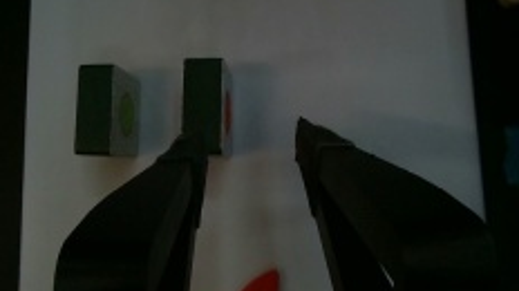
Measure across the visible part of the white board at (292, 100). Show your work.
Actual span ≈ 27.4 cm
Edges: (27, 100), (473, 100)
Span in pixels = 473 − 27 = 446 px
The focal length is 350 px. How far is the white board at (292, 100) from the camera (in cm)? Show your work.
Distance = focal length × actual span ÷ span in pixels = 350 × 27.4 ÷ 446 = 21.5 cm
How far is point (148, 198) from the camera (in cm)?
9.1
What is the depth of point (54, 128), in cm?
22.5
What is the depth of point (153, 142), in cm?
21.6
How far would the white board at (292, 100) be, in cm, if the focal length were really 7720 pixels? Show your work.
Distance = focal length × actual span ÷ span in pixels = 7720 × 27.4 ÷ 446 = 474.3 cm
